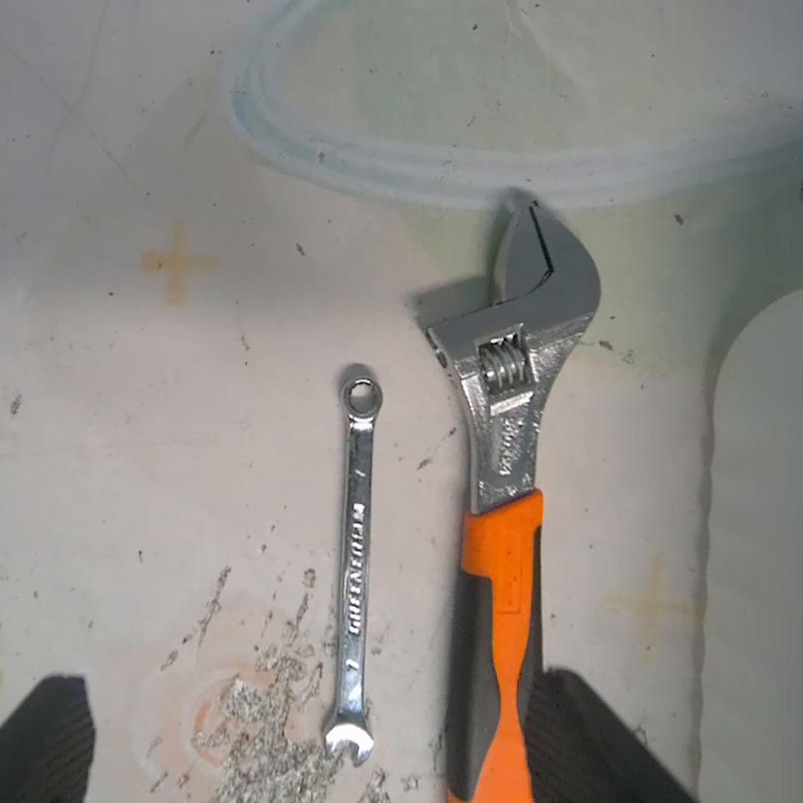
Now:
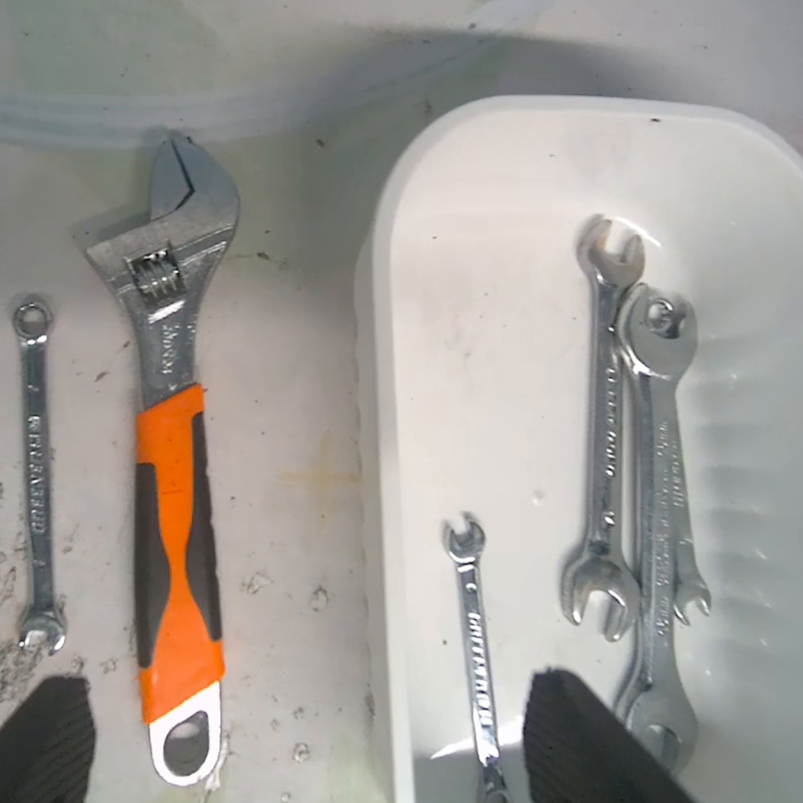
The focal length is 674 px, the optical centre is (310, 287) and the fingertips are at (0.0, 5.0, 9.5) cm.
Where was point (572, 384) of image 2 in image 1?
out of view
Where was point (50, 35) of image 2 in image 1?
[396, 74]
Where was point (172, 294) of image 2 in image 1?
[518, 386]
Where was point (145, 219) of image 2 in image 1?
[493, 297]
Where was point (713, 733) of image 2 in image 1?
out of view
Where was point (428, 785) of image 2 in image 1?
out of view
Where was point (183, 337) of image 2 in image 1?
[526, 436]
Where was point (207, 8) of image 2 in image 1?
[566, 53]
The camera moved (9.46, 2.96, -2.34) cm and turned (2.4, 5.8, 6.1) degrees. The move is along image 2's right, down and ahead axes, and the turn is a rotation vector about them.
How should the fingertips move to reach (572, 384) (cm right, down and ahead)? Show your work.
Match in image 1: out of view, so can't triangulate
Depth by eye ≈ 27.1 cm
Right of the camera ≈ 10.6 cm
Down from the camera ≈ 3.6 cm
From the fingertips = (right, down, depth) − fingertips = (10.6, 3.6, 27.1) − (0.0, 5.0, 9.5) = (10.6, -1.4, 17.6) cm
Between the fingers? no
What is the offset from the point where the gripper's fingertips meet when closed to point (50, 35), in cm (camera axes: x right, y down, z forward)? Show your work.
Match in image 1: (396, 74)
Lens distortion: small
With the camera's turn undone = (396, 74) rotated by (-2.4, -5.8, -6.1) degrees = (306, 102)
Shift in x = 306 − 50 = 256 px
Pixels from centre = 306 − 310 = -4 px
Depth = (focal length × move right − pixels from centre × move ahead) / shift = (674 × 9.46 − (-4) × (-2.34)) / 256 = (6376.04 − 9.36) / 256 = 6366.68 / 256 = 24.9 cm
Right of the camera ≈ -9.6 cm
Down from the camera ≈ -8.8 cm
From the fingertips = (right, down, depth) − fingertips = (-9.6, -8.8, 24.9) − (0.0, 5.0, 9.5) = (-9.6, -13.8, 15.4) cm
Between the fingers? no
